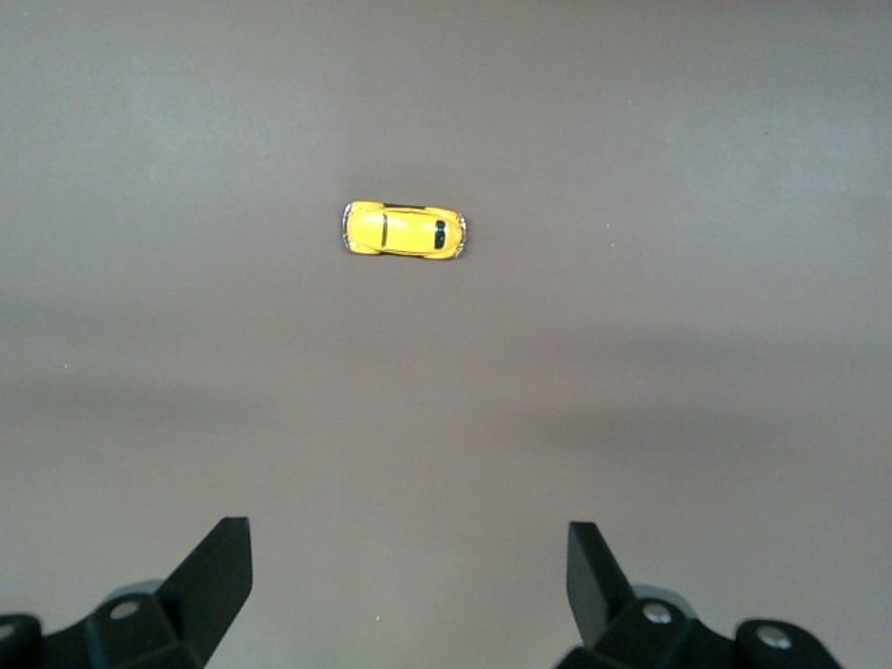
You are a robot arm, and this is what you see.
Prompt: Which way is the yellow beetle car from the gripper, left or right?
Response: left

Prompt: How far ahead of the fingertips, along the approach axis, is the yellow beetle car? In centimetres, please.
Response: around 33.3 cm

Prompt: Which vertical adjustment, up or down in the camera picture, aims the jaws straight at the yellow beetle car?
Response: up

